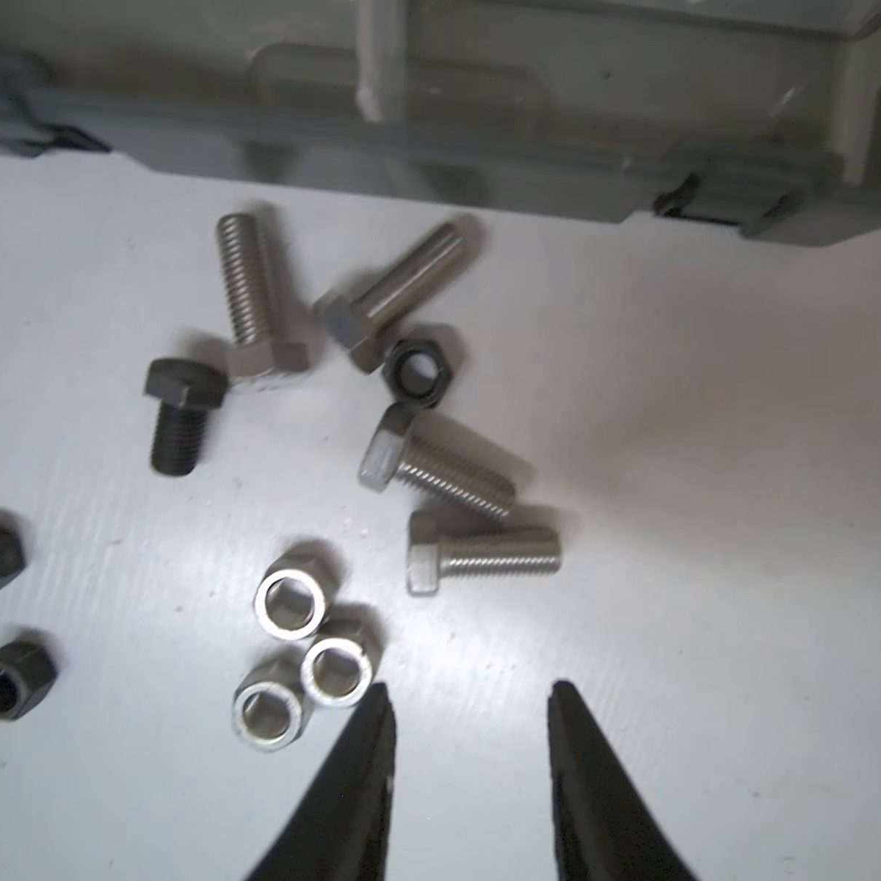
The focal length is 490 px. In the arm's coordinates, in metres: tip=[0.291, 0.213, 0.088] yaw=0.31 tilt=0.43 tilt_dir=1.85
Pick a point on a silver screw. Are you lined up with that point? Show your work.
Silver screw: at (521, 552)
Spot straight below the gripper: (461, 582)
Offset right in the picture ≈ 0.019 m
Offset up in the picture ≈ 0.014 m
Picture right, in the arm's axes = (cos(yaw), sin(yaw)) = (cos(0.31), sin(0.31)) = (0.952, 0.305)
Picture up, in the arm's axes = (-sin(yaw), cos(yaw)) = (-0.305, 0.952)
Move = offset right × picture right + offset up × picture up = 0.019 × (0.952, 0.305) + 0.014 × (-0.305, 0.952) = (0.014, 0.019) m
Goal = tip + move = (0.291, 0.213) + (0.014, 0.019) = (0.305, 0.232) m
Distance to move = √(0.014² + 0.019²) = 0.024 m
Lined up (within 0.02 m)? 0.024 ≥ 0.02, so no
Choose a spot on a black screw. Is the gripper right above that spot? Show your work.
Black screw: at (188, 387)
Spot straight below the gripper: (461, 582)
Offset right in the picture ≈ -0.084 m
Offset up in the picture ≈ 0.063 m
Picture right, in the arm's axes = (cos(yaw), sin(yaw)) = (cos(0.31), sin(0.31)) = (0.952, 0.305)
Picture up, in the arm's axes = (-sin(yaw), cos(yaw)) = (-0.305, 0.952)
Move = offset right × picture right + offset up × picture up = -0.084 × (0.952, 0.305) + 0.063 × (-0.305, 0.952) = (-0.099, 0.034) m
Goal = tip + move = (0.291, 0.213) + (-0.099, 0.034) = (0.192, 0.247) m
Distance to move = √((-0.099)² + 0.034²) = 0.105 m
Lined up (within 0.02 m)? 0.105 ≥ 0.02, so no
